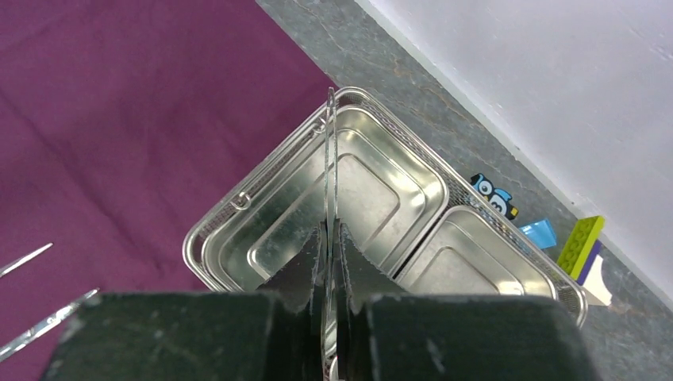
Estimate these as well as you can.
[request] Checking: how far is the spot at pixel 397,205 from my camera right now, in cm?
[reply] I'd estimate 41.1 cm.
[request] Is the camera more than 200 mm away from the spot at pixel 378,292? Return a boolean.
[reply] False
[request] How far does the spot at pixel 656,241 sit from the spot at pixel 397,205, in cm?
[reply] Just about 33.5 cm.
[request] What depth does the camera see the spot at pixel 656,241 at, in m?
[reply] Looks like 0.429 m.
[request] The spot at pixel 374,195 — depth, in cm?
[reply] It's roughly 40.7 cm from the lens.
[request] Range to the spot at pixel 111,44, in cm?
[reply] Somewhere near 40.3 cm.
